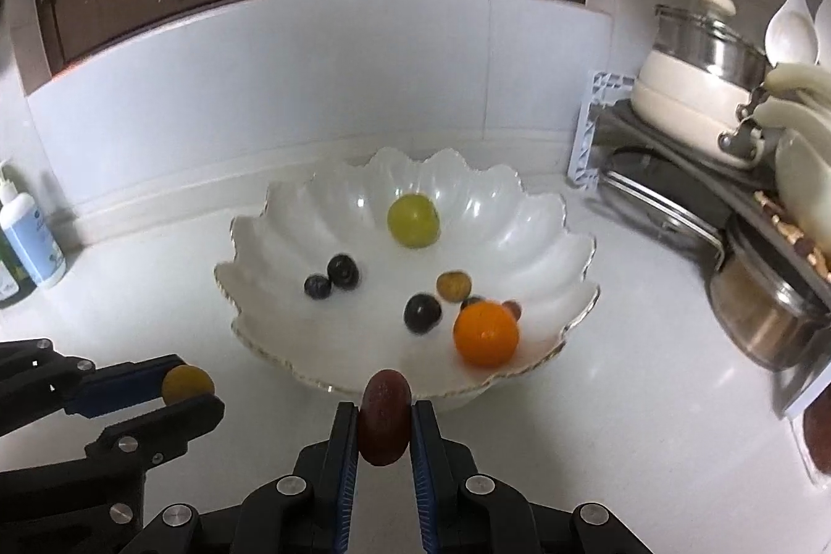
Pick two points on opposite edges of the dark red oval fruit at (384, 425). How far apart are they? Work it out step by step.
Actual span ~ 3.2 cm
Opposite edges: (382, 466), (387, 369)
Span in the image = sqrt((387 - 382)**2 + (466 - 369)**2) = 97 px
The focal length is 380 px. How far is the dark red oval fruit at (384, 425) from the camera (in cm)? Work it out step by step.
Distance = focal length * actual span / span in the image = 380 * 3.2 / 97 = 12.5 cm
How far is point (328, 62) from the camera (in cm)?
35.2
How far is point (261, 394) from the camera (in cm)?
25.9
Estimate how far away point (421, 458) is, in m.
0.090
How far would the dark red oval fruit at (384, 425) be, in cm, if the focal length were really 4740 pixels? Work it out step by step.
Distance = focal length * actual span / span in the image = 4740 * 3.2 / 97 = 156.4 cm
